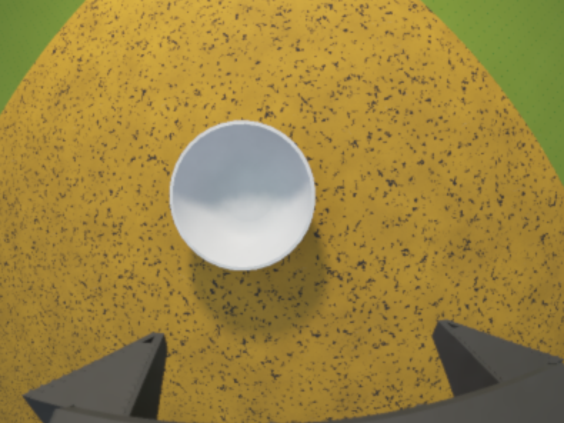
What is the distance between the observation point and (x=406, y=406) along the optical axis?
32.5cm

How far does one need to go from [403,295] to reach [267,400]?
19.9 centimetres

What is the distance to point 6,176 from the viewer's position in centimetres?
36.9

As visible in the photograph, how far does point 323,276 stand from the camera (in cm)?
32.6

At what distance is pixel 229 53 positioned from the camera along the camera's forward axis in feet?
1.053

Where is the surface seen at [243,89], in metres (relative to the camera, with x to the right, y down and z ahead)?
(-0.039, -0.127, 0.322)

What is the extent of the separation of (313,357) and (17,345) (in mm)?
489

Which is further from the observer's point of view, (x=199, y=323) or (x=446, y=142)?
(x=199, y=323)

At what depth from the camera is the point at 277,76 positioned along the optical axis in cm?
31.7

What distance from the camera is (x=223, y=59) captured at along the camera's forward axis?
322 millimetres

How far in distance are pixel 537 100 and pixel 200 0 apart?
125.7 centimetres

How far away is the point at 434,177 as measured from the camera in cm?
30.7

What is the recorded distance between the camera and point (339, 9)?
0.304 meters

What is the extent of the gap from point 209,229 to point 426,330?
0.845ft

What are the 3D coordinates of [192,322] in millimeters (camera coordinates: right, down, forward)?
(-101, 126, 346)

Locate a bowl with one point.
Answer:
(242, 195)
